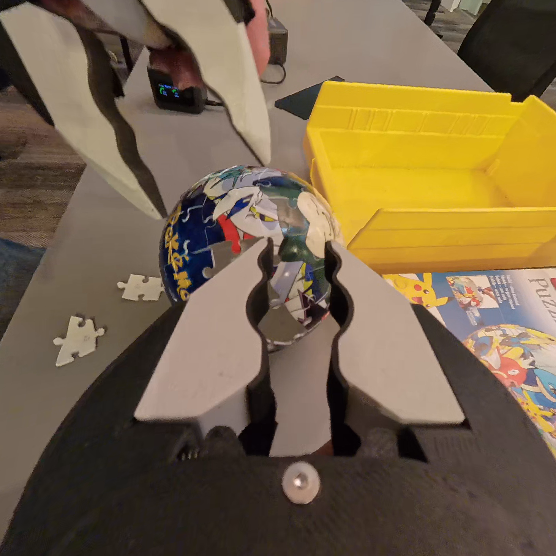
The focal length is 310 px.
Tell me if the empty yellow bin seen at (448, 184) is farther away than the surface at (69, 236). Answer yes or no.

Yes

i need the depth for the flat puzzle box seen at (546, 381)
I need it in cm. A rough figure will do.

Roughly 20 centimetres

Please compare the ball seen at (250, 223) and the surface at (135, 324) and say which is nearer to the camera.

The ball seen at (250, 223)

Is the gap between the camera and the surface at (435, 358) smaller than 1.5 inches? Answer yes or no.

No

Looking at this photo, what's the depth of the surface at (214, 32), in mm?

Roughly 125 millimetres

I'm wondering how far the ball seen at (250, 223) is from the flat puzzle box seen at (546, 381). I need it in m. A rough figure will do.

Roughly 0.22 metres

